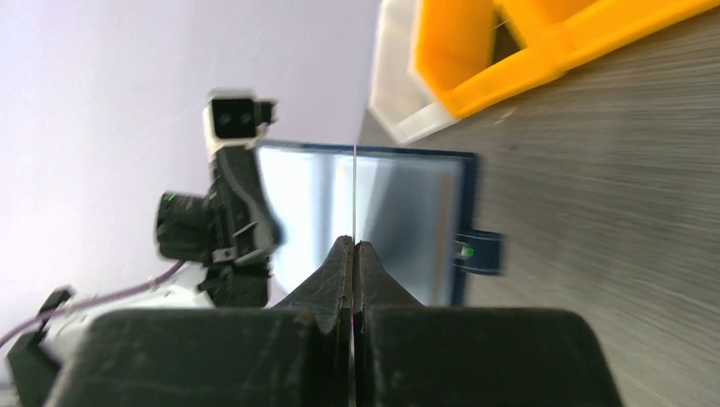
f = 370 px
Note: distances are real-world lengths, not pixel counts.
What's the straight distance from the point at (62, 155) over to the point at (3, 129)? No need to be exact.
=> 9 cm
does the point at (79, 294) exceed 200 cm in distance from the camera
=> no
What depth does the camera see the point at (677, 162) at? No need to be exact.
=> 20 cm
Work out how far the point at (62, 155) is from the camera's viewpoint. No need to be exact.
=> 64 cm
